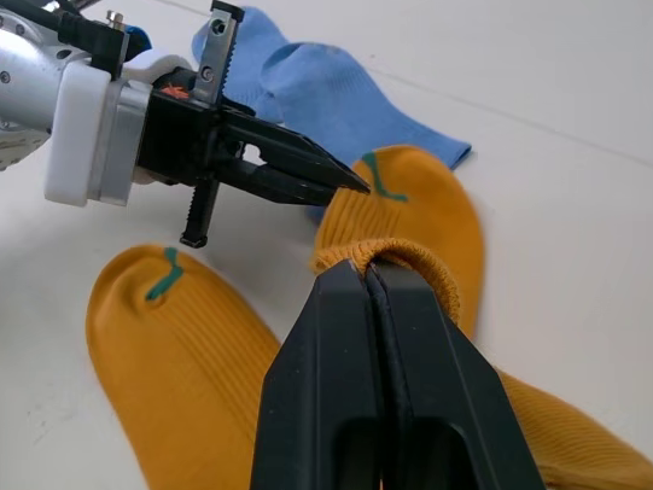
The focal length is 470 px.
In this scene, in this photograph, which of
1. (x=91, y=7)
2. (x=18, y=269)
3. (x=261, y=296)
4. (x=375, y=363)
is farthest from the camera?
(x=91, y=7)

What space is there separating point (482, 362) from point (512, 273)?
0.550ft

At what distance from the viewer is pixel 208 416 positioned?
0.198 m

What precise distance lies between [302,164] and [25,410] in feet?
0.588

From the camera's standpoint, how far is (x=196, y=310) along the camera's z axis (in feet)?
0.780

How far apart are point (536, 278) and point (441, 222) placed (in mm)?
51

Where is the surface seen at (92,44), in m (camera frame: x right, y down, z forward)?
(-0.085, -0.073, 0.166)

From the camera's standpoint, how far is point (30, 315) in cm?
26.8

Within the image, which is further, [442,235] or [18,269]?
[18,269]

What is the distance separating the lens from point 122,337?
23.6cm

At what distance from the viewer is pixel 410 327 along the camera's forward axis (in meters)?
0.068

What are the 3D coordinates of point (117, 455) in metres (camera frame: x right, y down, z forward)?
(-0.090, 0.091, 0.204)

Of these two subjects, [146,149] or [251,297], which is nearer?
[146,149]

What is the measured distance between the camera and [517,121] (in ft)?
0.940

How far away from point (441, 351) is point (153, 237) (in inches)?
9.91

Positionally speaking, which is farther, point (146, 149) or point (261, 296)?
point (261, 296)

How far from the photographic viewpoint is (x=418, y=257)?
0.106 metres

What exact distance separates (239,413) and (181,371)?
0.121ft

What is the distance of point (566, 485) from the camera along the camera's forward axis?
0.154 m

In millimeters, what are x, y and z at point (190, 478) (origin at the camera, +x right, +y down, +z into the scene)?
(-53, 91, 186)

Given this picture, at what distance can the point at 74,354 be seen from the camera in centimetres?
24.3

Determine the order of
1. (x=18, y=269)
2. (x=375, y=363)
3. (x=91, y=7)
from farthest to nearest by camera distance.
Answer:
(x=91, y=7), (x=18, y=269), (x=375, y=363)

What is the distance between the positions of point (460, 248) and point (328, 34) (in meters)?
0.262
